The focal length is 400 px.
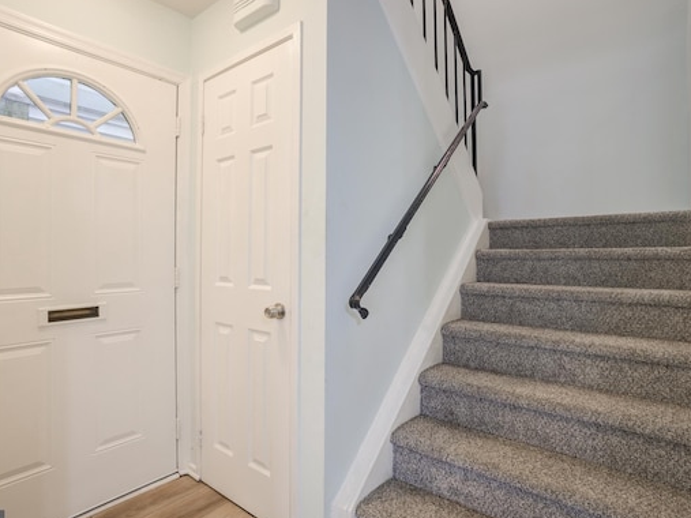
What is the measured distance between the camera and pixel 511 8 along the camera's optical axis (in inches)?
116

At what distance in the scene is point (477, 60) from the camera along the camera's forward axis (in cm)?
317

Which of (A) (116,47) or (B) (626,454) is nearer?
(B) (626,454)

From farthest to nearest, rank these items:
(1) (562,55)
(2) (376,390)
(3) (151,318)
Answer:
(1) (562,55)
(3) (151,318)
(2) (376,390)

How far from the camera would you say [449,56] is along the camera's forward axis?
2929 mm

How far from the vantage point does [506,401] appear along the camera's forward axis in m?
1.57

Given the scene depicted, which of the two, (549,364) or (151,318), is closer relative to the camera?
(549,364)

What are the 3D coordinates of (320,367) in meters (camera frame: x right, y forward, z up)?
(-0.09, 1.48, -0.40)

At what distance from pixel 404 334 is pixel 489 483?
65 centimetres

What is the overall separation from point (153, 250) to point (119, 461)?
100cm

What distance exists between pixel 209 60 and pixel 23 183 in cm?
100

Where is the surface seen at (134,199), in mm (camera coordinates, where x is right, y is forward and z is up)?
(-1017, 1912, 287)

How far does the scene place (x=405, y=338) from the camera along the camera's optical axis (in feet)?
6.02

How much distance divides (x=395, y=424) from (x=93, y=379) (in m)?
1.36

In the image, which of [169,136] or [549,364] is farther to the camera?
[169,136]

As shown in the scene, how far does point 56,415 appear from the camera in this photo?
170 cm

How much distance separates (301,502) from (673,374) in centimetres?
145

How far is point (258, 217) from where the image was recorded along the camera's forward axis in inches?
68.8

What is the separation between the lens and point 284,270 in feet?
5.34

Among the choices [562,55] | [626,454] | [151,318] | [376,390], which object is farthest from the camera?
[562,55]

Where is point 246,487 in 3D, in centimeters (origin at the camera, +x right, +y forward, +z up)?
(-45, 181, -102)

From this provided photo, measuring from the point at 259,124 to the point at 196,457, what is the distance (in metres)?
1.67

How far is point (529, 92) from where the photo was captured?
298cm
